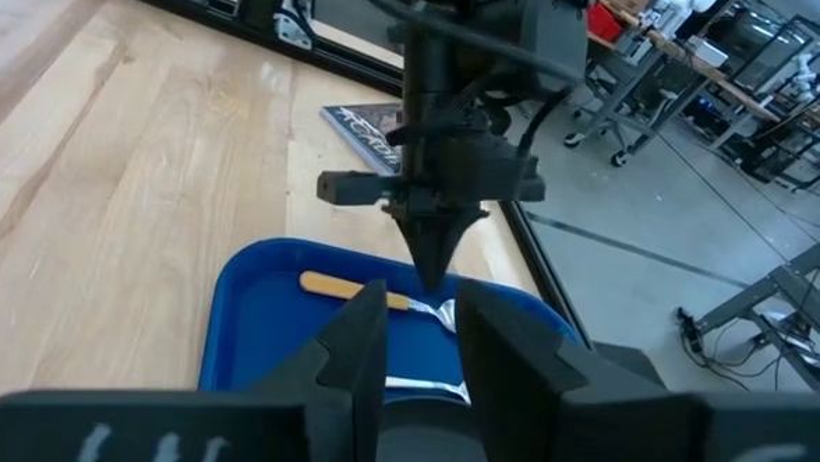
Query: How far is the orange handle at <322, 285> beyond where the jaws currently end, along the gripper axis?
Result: 23.5 cm.
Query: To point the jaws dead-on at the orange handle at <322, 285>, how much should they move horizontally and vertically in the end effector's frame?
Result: Go 5.5 cm to the left and 12.7 cm down.
